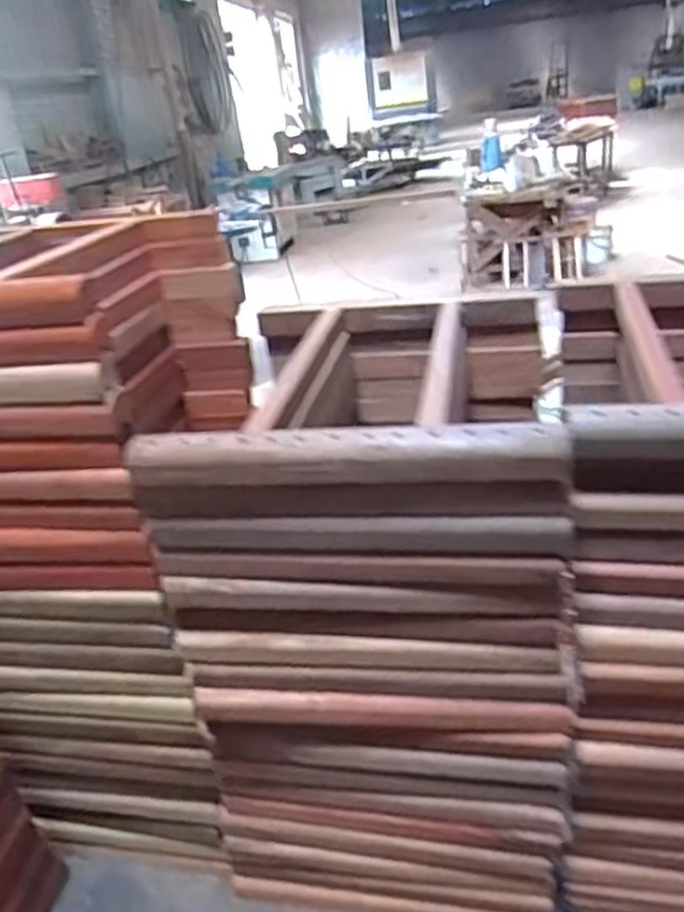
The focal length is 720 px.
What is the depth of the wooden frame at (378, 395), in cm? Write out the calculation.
Edge pixels: (127, 445), (567, 437)
Real span: about 42.0 cm
Span in pixels = sqrt((567 - 127)^2 + (445 - 437)^2) = 440 px
Distance = focal length * real span / span in pixels = 720 * 42.0 / 440 = 68.7 cm
